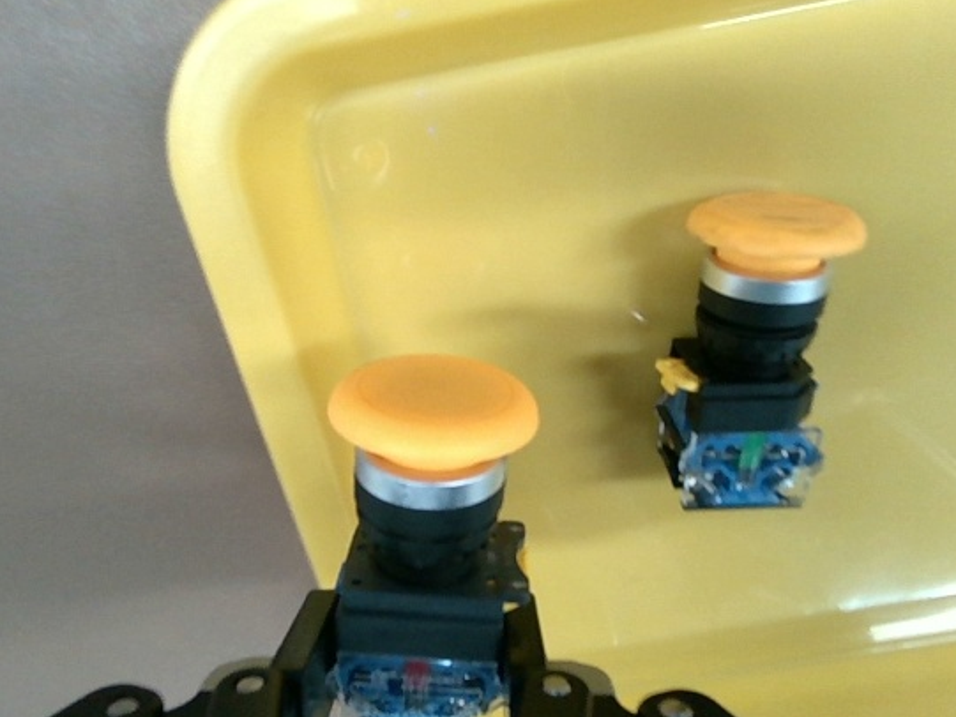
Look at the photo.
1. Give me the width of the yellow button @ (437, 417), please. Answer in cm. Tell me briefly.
3.9 centimeters wide.
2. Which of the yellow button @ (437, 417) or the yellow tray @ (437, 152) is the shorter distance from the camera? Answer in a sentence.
The yellow button is nearer the lens.
